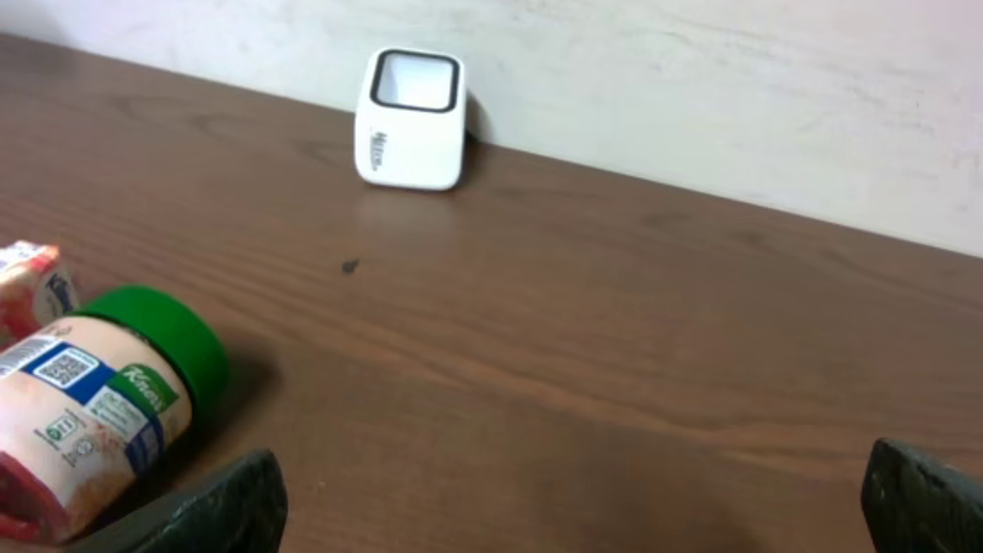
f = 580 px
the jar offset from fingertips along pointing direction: 104 mm
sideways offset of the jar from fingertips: 167 mm left
